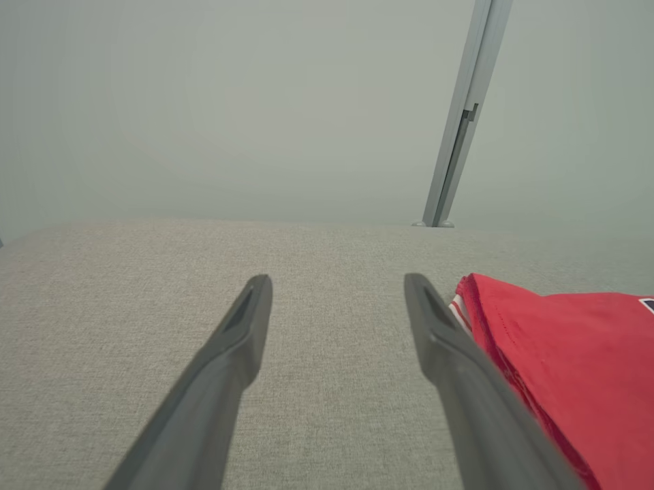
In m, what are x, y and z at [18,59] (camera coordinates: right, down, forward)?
(-0.557, -0.336, 0.608)

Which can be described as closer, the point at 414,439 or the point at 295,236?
the point at 414,439

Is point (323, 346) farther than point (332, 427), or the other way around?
point (323, 346)

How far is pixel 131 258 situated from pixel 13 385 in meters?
0.160

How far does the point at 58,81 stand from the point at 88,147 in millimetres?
123

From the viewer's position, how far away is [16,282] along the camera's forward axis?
1.056ft

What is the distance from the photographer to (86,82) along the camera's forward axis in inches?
24.91

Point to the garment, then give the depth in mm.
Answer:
(618,381), 196 mm

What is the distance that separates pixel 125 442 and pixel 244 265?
0.190 metres

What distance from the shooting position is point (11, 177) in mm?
716

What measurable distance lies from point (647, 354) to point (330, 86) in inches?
24.45

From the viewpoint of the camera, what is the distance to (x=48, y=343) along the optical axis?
25.1 centimetres

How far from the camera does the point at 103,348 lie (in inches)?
9.75

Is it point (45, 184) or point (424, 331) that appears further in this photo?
point (45, 184)

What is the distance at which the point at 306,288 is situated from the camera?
0.318m

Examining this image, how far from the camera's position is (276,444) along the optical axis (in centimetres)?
19.2

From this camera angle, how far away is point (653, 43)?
610mm

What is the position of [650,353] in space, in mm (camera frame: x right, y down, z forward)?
(230, 77, 211)
